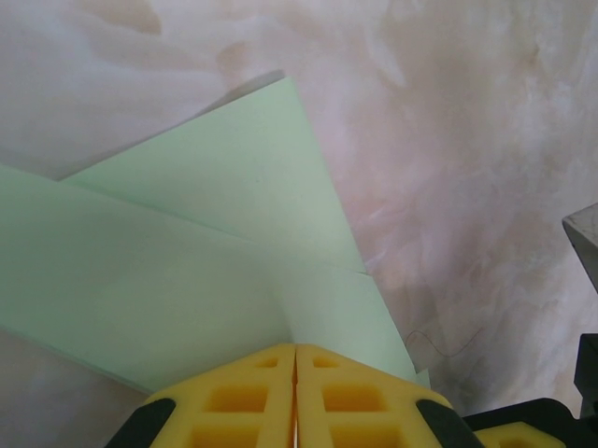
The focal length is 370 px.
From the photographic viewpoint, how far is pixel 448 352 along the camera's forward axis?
13.6 cm

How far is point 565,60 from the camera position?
163mm

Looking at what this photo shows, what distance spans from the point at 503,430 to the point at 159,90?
0.122 meters

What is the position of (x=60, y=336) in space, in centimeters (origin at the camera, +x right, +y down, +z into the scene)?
(-4.1, 1.9, 6.4)

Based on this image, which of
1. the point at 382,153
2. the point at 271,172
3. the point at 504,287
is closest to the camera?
the point at 271,172

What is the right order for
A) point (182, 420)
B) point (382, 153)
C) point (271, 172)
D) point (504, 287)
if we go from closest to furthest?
point (182, 420)
point (271, 172)
point (382, 153)
point (504, 287)

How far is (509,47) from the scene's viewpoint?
0.449 feet

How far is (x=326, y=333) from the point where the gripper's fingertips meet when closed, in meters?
0.011

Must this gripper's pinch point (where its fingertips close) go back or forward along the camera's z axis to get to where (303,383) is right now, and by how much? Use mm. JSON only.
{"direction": "back", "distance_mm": 24}

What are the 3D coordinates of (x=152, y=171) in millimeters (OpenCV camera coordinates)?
(-27, -11, 70)

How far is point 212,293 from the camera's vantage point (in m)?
0.079

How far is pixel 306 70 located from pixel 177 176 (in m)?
0.041

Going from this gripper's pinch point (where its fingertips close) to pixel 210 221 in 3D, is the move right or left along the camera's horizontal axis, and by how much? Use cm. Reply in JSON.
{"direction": "left", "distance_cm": 1.8}

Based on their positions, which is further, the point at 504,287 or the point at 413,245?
the point at 504,287

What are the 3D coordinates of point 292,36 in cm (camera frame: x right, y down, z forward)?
(0.0, -4.4, 8.4)

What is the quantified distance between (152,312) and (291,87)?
58 millimetres

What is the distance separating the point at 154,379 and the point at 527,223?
0.522 ft

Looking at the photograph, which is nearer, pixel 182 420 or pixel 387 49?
pixel 182 420

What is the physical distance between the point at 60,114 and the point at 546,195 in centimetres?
18.8

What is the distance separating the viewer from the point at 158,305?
0.073 metres

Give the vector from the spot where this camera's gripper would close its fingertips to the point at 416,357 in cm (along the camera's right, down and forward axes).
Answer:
(4.1, 1.0, 3.1)

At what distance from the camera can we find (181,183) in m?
0.073

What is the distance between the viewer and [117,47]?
65 millimetres

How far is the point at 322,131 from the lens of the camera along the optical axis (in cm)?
9.2

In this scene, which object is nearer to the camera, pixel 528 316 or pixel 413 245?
pixel 413 245

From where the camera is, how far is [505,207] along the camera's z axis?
5.78 inches

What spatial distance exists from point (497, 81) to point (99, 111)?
0.441 ft
